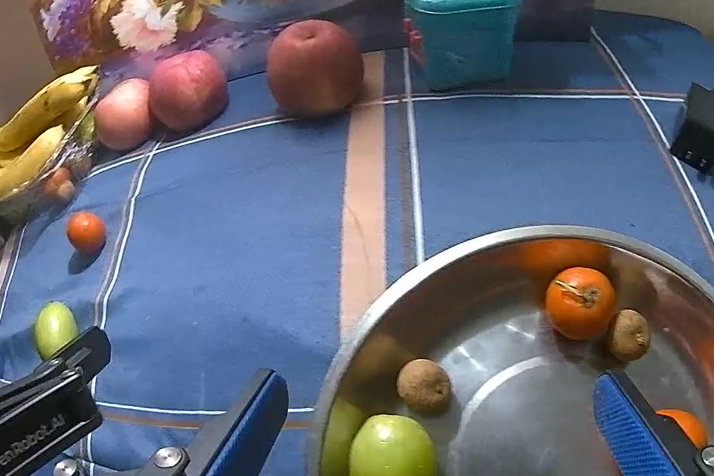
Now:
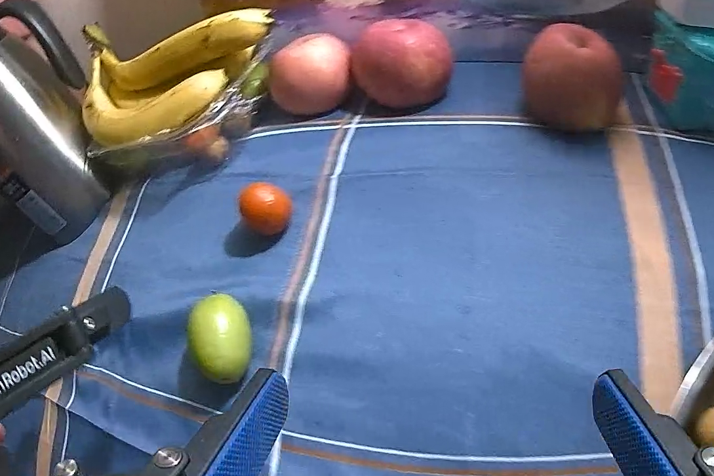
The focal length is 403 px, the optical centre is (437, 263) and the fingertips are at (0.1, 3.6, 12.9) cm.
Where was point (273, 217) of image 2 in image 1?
[89, 238]
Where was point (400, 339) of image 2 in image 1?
[159, 320]
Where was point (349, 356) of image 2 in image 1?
[131, 337]
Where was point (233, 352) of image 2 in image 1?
[61, 344]
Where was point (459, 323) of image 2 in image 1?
[195, 301]
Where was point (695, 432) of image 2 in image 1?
[392, 386]
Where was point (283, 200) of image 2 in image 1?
[96, 223]
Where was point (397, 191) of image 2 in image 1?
[174, 201]
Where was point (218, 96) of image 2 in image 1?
[57, 148]
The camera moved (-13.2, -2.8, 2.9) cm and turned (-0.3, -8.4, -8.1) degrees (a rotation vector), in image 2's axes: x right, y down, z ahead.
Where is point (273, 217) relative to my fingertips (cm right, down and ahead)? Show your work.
Same point in image 1: (89, 238)
Lens distortion: too large to triangulate
Estimated depth ≈ 23.8 cm
Right of the camera ≈ -10.3 cm
Down from the camera ≈ -2.9 cm
Offset = (right, down, depth) − fingertips = (-10.3, -2.9, 23.8) − (0.1, 3.6, 12.9) = (-10.4, -6.5, 10.9) cm
Between the fingers? no
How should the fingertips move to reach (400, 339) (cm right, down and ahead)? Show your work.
Same point in image 1: (159, 320)
Lens distortion: too large to triangulate
Estimated depth ≈ 21.1 cm
Right of the camera = (x − centre x) × depth / focal length = (400 − 437) × 21.1 / 403 = -1.9 cm
Down from the camera = (y − centre y) × depth / focal length = (339 − 263) × 21.1 / 403 = 4.0 cm
Offset = (right, down, depth) − fingertips = (-1.9, 4.0, 21.1) − (0.1, 3.6, 12.9) = (-2.0, 0.4, 8.2) cm
Between the fingers? no
